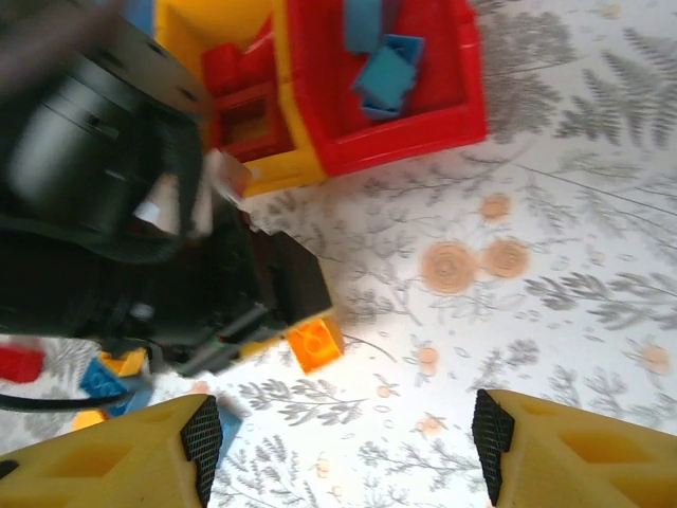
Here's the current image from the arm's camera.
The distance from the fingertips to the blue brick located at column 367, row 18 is 0.319 m.
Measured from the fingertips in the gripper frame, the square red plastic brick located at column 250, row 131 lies 0.081 m to the left, 0.014 m up and 0.315 m forward.
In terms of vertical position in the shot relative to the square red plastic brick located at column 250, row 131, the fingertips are further down.
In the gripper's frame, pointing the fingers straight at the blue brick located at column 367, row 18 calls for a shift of 0.022 m to the right and 0.103 m up.
